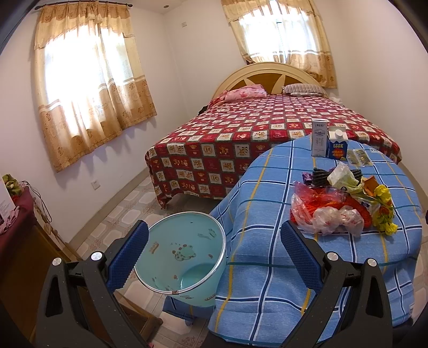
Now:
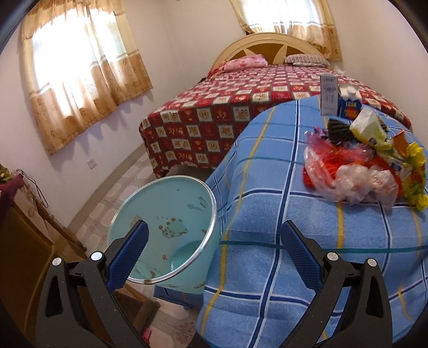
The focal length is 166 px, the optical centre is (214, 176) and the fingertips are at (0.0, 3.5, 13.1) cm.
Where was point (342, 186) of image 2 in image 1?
[317, 223]
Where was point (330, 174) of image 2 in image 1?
[309, 214]
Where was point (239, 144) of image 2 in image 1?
[241, 186]
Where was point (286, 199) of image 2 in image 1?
[277, 232]
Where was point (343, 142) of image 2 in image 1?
[324, 186]
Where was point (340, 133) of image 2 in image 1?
[322, 179]
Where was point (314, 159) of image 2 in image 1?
[298, 204]
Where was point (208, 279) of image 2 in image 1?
[218, 291]
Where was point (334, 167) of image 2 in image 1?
[313, 208]
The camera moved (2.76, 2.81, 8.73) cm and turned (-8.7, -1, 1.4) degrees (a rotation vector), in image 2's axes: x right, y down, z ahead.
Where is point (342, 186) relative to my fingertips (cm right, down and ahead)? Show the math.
In image 1: (317, 223)
Lens distortion: too large to triangulate
Depth by eye ≈ 15.6 cm
Right of the camera ≈ 15.6 cm
Down from the camera ≈ 1.2 cm
From the fingertips = (right, down, depth) - fingertips = (15.6, 1.2, 15.6) - (0.0, 3.5, 13.1) = (15.6, -2.3, 2.5) cm
Between the fingers? no
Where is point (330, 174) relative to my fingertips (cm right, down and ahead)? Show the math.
In image 1: (309, 214)
Lens distortion: too large to triangulate
Depth by eye ≈ 17.8 cm
Right of the camera ≈ 15.2 cm
Down from the camera ≈ -0.2 cm
From the fingertips = (right, down, depth) - fingertips = (15.2, -0.2, 17.8) - (0.0, 3.5, 13.1) = (15.2, -3.7, 4.7) cm
Between the fingers? no
